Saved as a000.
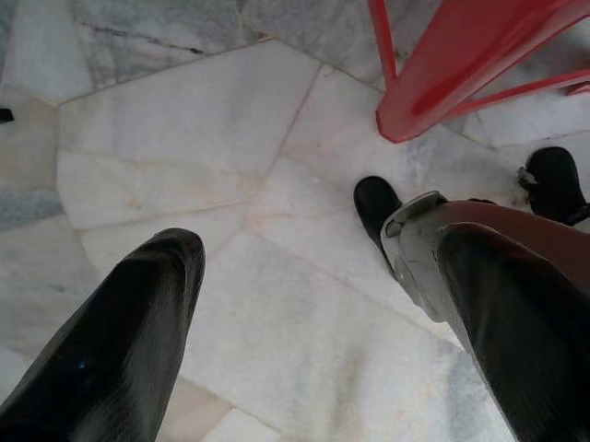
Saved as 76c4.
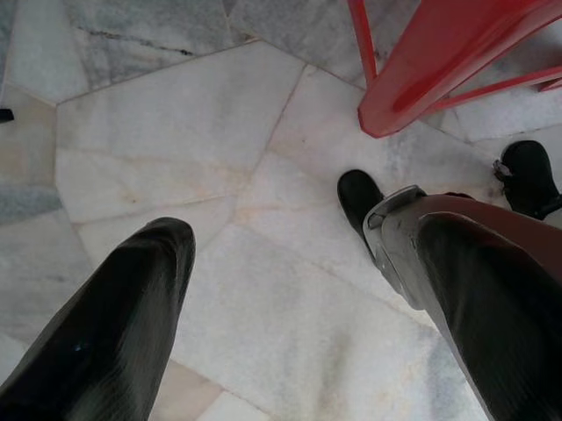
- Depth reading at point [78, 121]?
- 673 mm
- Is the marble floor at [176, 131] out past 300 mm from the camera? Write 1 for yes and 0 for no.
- 1
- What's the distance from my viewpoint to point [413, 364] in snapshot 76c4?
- 668 mm
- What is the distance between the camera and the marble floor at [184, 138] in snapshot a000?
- 653 mm
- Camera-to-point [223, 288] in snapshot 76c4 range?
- 684 mm
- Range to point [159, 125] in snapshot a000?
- 655 mm
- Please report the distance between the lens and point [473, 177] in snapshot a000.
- 626 mm
